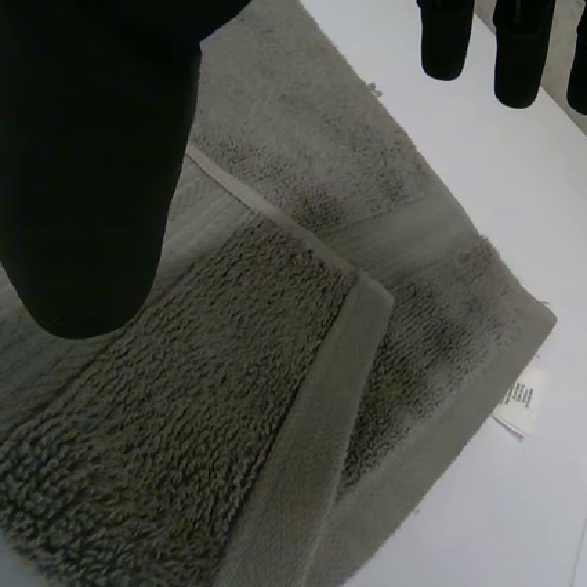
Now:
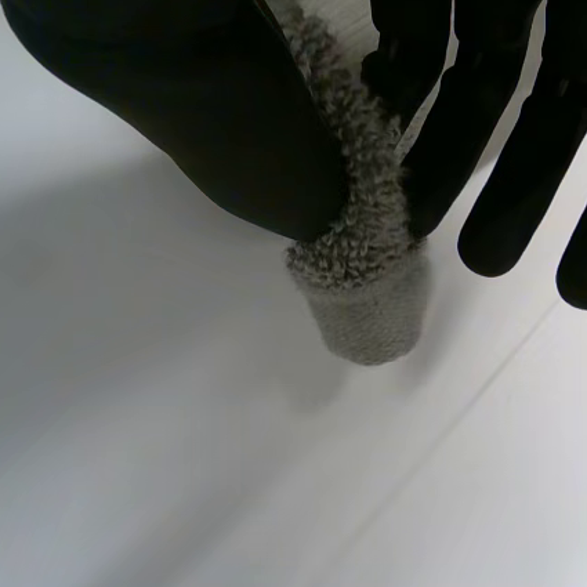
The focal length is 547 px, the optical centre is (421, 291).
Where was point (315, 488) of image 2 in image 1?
out of view
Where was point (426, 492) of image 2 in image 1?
out of view
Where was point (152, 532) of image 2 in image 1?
out of view
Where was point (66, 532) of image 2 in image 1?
out of view
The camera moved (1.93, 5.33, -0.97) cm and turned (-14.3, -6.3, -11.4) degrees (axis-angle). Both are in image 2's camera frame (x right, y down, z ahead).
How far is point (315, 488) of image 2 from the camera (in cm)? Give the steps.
Same point in image 1: out of view, so can't triangulate
Estimated depth ≈ 18.4 cm
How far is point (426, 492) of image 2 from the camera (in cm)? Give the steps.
Same point in image 1: out of view, so can't triangulate
Estimated depth ≈ 20.9 cm
